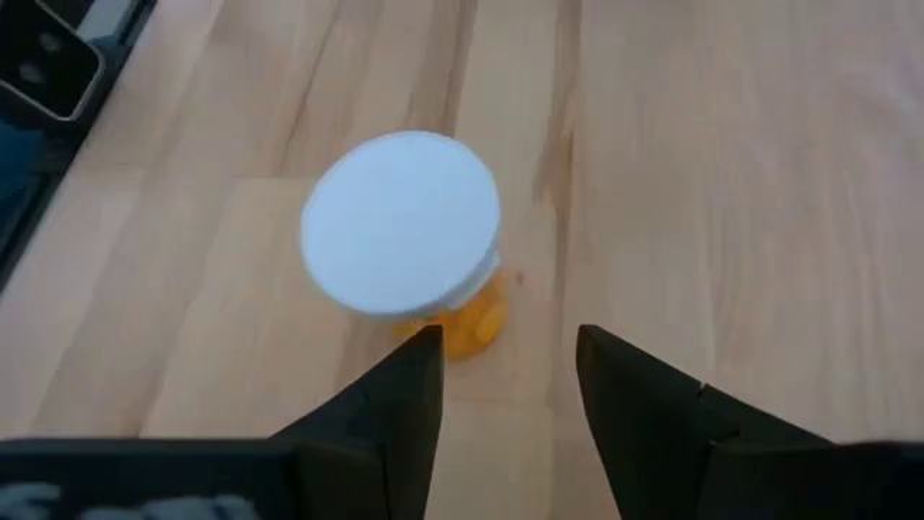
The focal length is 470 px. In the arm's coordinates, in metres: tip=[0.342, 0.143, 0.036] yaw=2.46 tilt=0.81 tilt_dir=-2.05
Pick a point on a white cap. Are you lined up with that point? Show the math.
White cap: at (402, 221)
Where the gripper would land if lowered vertically: (525, 377)
Offset right in the picture ≈ -0.019 m
Offset up in the picture ≈ 0.020 m
Picture right, in the arm's axes = (cos(yaw), sin(yaw)) = (cos(2.46), sin(2.46)) = (-0.777, 0.630)
Picture up, in the arm's axes = (-sin(yaw), cos(yaw)) = (-0.630, -0.777)
Move = offset right × picture right + offset up × picture up = -0.019 × (-0.777, 0.630) + 0.020 × (-0.630, -0.777) = (0.002, -0.028) m
Target = tip + move = (0.342, 0.143) + (0.002, -0.028) = (0.344, 0.115) m
Distance to move = √(0.002² + (-0.028)²) = 0.028 m
Lined up (within 0.02 m)? 0.028 ≥ 0.02, so no
